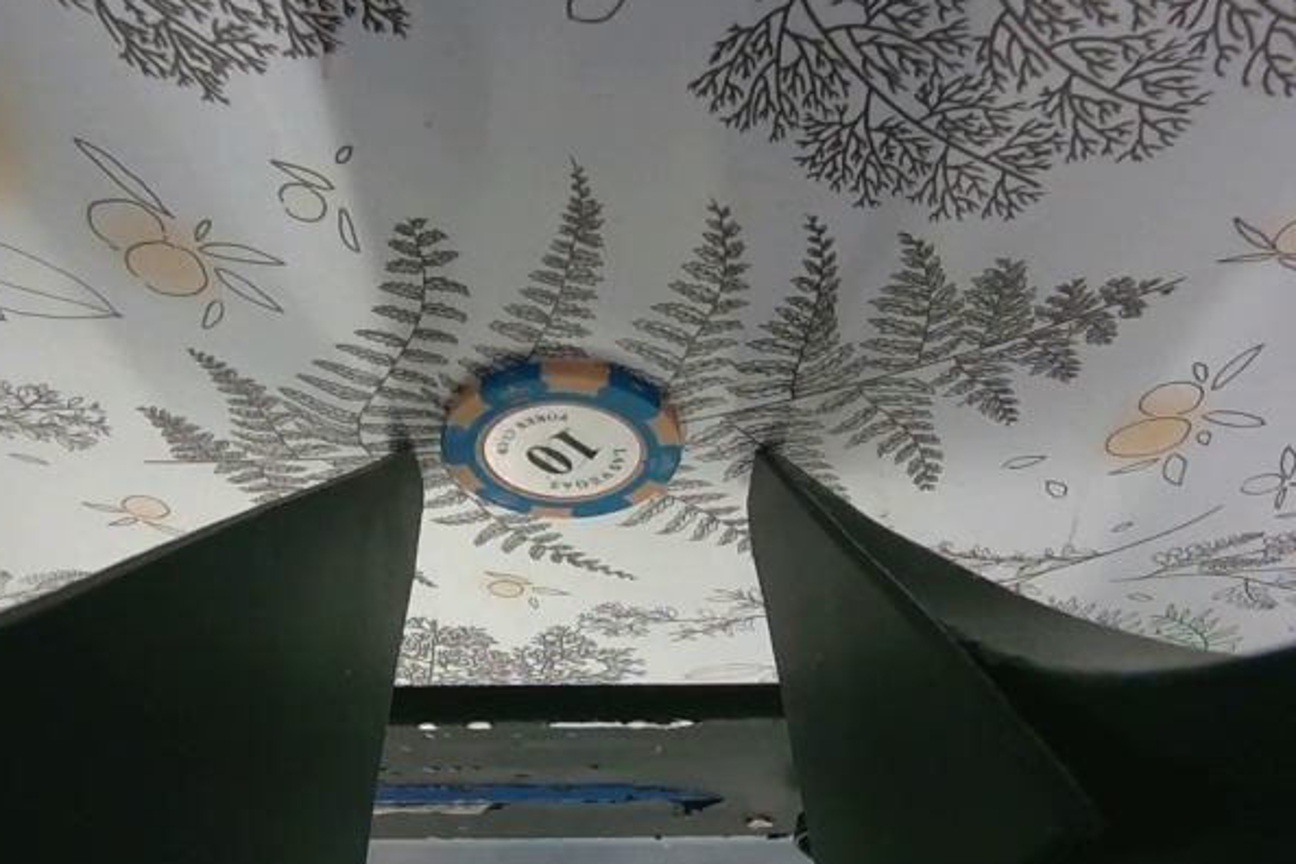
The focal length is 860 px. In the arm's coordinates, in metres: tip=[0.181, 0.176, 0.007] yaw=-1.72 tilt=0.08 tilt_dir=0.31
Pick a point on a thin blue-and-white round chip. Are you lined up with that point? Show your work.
Thin blue-and-white round chip: pixel (561, 437)
Spot straight below the gripper: (581, 477)
Gap right in the image ≈ -0.003 m
Gap up in the image ≈ 0.012 m
Image right, in the arm's axes = (cos(yaw), sin(yaw)) = (cos(-1.72), sin(-1.72)) = (-0.149, -0.989)
Image up, in the arm's axes = (-sin(yaw), cos(yaw)) = (0.989, -0.149)
Move = gap right × image right + gap up × image up = -0.003 × (-0.149, -0.989) + 0.012 × (0.989, -0.149) = (0.012, 0.001) m
Goal = tip + move = (0.181, 0.176) + (0.012, 0.001) = (0.193, 0.177) m
Distance to move = √(0.012² + 0.001²) = 0.012 m
Lined up (within 0.02 m)? 0.012 < 0.02, so yes
